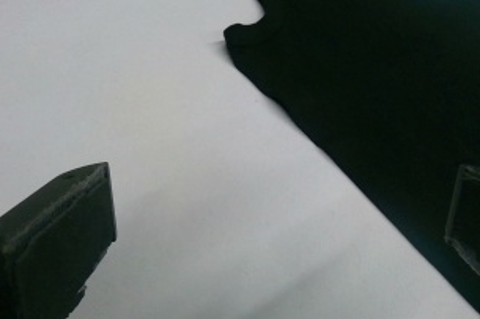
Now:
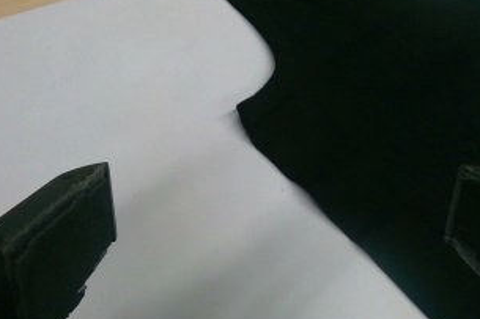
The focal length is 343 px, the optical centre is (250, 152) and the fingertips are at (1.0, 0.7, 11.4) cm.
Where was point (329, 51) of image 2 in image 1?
[315, 14]
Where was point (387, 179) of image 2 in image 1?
[357, 106]
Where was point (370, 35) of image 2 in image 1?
[355, 11]
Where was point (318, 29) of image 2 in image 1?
out of view
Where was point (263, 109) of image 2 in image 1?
[249, 40]
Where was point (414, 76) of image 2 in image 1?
[392, 43]
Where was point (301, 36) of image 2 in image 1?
[291, 0]
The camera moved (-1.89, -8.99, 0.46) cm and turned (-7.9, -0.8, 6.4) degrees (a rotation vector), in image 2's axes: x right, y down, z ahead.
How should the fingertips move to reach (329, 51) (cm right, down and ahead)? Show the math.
Match in image 1: (315, 14)
Lens distortion: small
Without the rotation = (315, 14) rotated by (7.9, 0.8, -6.4) degrees = (305, -52)
Disparity in y = -52 - 51 = -103 px
Pixels from centre = -52 - 152 = -204 px
Depth = (focal length * move down - pixels from centre * move ahead) / disparity = (343 * (-8.99) - (-204) * 0.46) / (-103) = (-3083.57 - (-93.84)) / (-103) = -2989.73 / (-103) = 29.0 cm
Right of the camera: about 6.8 cm
Down from the camera: about -8.7 cm
Offset = (right, down, depth) - fingertips = (6.8, -8.7, 29.0) - (1.0, 0.7, 11.4) = (5.8, -9.4, 17.6) cm
Would the fingertips close on that exact spot? no
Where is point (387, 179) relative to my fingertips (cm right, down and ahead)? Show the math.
Match in image 1: (357, 106)
Lens distortion: small
Without the rotation = (357, 106) rotated by (7.9, 0.8, -6.4) degrees = (357, 44)
Disparity in y = 44 - 179 = -135 px
Pixels from centre = 44 - 152 = -108 px
Depth = (focal length * move down - pixels from centre * move ahead) / disparity = (343 * (-8.99) - (-108) * 0.46) / (-135) = (-3083.57 - (-49.68)) / (-135) = -3033.89 / (-135) = 22.5 cm
Right of the camera = (x - centre x) * depth / focal length = (387 - 250) * 22.5 / 343 = 9.0 cm
Down from the camera = (y - centre y) * depth / focal length = (179 - 152) * 22.5 / 343 = 1.8 cm
Offset = (right, down, depth) - fingertips = (9.0, 1.8, 22.5) - (1.0, 0.7, 11.4) = (8.0, 1.1, 11.1) cm
Would the fingertips close on that exact spot? no
